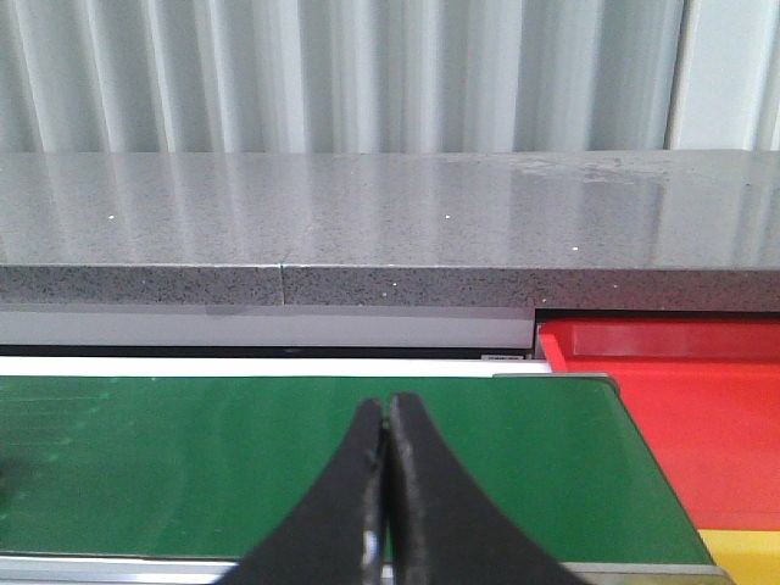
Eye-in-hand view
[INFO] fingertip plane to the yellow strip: 138 millimetres
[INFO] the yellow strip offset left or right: 177 millimetres right
